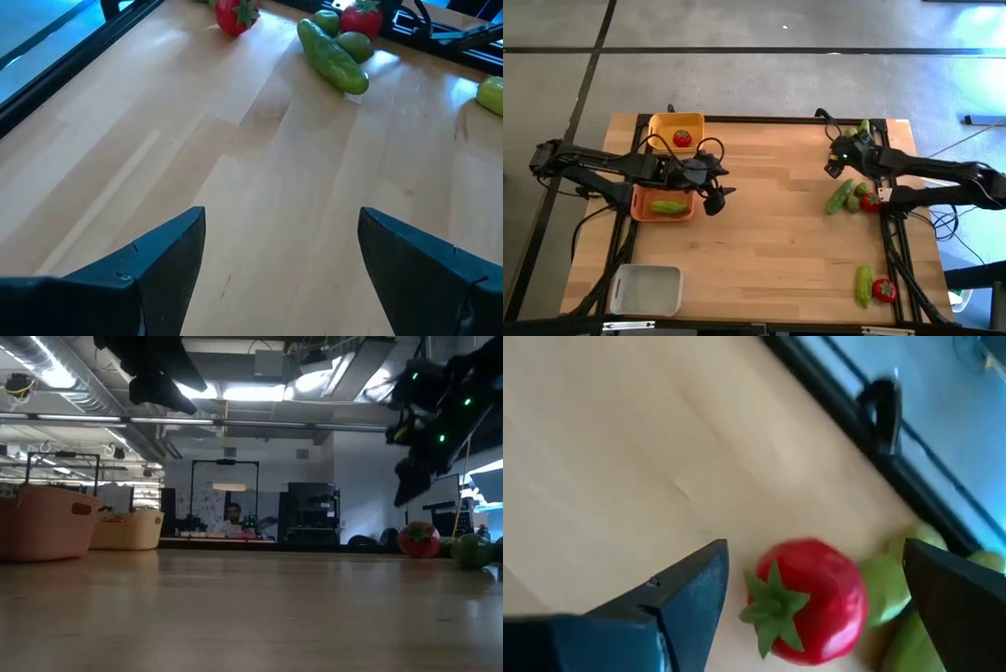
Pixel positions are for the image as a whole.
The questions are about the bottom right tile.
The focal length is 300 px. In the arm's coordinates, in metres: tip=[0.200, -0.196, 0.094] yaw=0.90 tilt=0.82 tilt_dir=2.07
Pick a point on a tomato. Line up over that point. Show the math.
Tomato: pixel (805, 602)
Where the gripper would land: (761, 576)
Offset right in the image ≈ 0.018 m
Offset up in the image ≈ -0.014 m
Image right, in the arm's axes = (cos(yaw), sin(yaw)) = (cos(0.90), sin(0.90)) = (0.622, 0.783)
Image up, in the arm's axes = (-sin(yaw), cos(yaw)) = (-0.783, 0.622)
Move = offset right × image right + offset up × image up = 0.018 × (0.622, 0.783) + (-0.014) × (-0.783, 0.622) = (0.022, 0.005) m
Goal = tip + move = (0.200, -0.196) + (0.022, 0.005) = (0.222, -0.191) m
Distance to move = √(0.022² + 0.005²) = 0.023 m
Lined up to begin with (within 0.02 m)? 0.023 ≥ 0.02, so no
